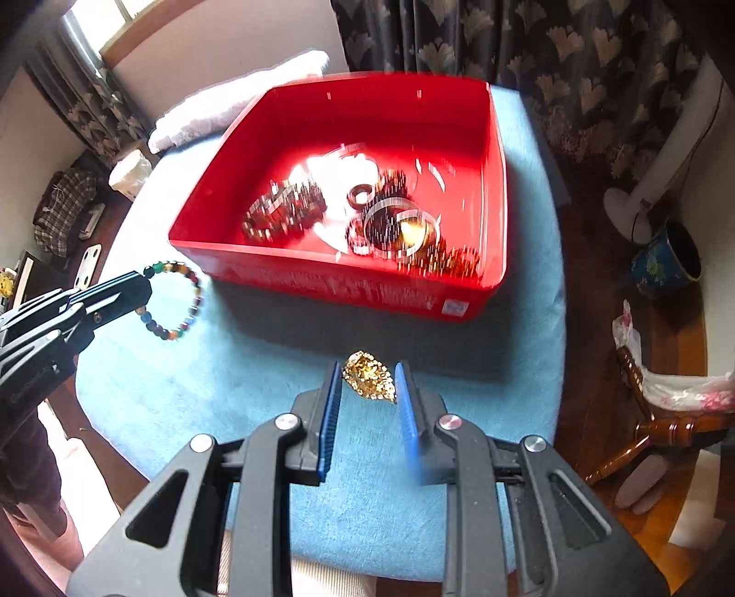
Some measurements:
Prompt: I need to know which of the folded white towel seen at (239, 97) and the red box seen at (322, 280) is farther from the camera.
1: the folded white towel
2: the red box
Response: 1: the folded white towel

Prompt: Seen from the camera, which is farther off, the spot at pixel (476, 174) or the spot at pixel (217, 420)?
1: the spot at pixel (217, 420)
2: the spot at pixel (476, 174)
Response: 2: the spot at pixel (476, 174)

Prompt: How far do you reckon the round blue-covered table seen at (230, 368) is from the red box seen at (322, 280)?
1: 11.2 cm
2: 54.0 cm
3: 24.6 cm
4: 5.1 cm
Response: 1: 11.2 cm

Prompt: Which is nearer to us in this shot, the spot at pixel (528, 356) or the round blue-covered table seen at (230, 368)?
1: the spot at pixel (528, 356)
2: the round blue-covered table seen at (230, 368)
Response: 1: the spot at pixel (528, 356)

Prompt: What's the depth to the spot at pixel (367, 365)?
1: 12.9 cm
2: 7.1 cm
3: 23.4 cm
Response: 1: 12.9 cm

